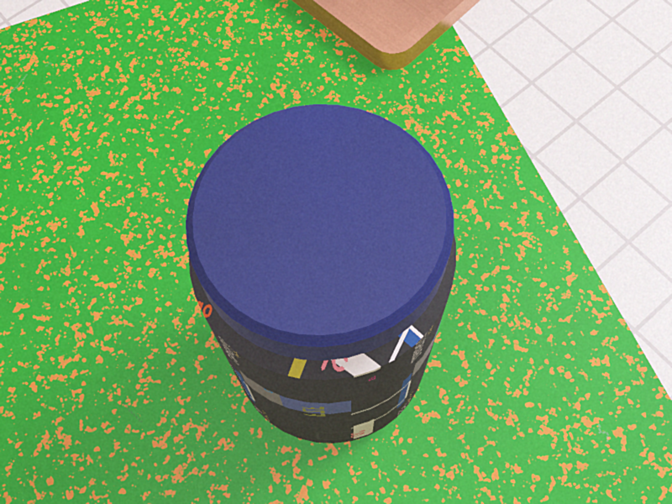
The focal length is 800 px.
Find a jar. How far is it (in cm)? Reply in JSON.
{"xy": [322, 265], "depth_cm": 17.6}
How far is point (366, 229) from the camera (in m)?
0.179
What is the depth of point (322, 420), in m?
0.230
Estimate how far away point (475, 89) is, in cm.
32.7
